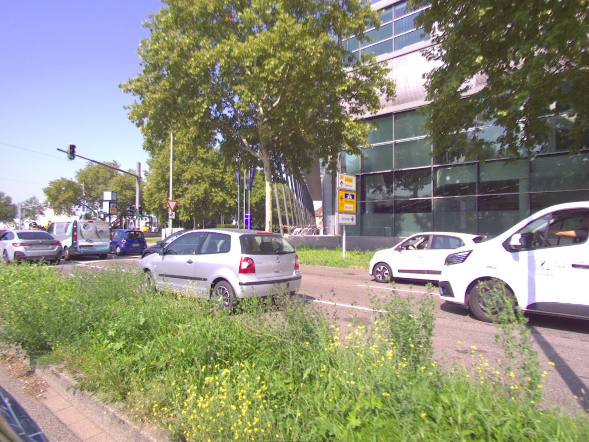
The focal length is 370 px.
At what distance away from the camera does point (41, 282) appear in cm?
663

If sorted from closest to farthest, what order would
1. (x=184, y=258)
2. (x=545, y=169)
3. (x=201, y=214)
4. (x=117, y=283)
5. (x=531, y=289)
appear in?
(x=531, y=289) < (x=184, y=258) < (x=117, y=283) < (x=545, y=169) < (x=201, y=214)

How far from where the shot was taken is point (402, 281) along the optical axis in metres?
11.7

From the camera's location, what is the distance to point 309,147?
23.3 meters

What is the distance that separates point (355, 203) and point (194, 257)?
38.6 ft

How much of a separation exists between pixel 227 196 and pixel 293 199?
12073 millimetres

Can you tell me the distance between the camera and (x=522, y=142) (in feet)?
50.3

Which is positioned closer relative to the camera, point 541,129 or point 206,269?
point 206,269

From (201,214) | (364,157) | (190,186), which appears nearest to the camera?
(364,157)

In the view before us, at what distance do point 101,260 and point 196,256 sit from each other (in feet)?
51.0

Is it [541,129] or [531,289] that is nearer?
[531,289]

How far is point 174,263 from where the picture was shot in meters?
7.12

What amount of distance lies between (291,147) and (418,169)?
448 inches

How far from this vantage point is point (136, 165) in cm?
2684

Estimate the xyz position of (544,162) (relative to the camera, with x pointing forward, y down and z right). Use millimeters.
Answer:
(23868, -3674, 16341)

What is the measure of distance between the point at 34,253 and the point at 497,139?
1914 centimetres

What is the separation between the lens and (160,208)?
50.4m

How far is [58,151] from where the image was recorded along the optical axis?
1992 centimetres

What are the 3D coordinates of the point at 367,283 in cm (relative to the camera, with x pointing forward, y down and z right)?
(1125, 187, 223)

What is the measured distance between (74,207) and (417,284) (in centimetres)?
8634

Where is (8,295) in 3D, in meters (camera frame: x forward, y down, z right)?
(6.20, 1.22, -4.80)

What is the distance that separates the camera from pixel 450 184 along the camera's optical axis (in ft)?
96.0

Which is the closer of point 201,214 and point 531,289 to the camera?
point 531,289
